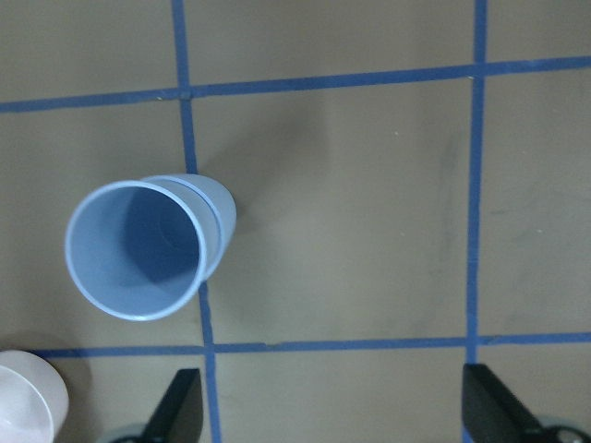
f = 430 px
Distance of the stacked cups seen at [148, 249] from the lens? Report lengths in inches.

about 13.4 in

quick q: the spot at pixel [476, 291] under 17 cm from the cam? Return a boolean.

false

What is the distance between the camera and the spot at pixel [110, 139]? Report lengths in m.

about 0.375 m

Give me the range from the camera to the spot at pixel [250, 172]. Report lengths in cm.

about 37.2 cm

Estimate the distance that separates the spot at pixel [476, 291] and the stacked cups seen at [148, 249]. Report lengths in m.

about 0.285 m

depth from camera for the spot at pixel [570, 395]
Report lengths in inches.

about 15.6 in

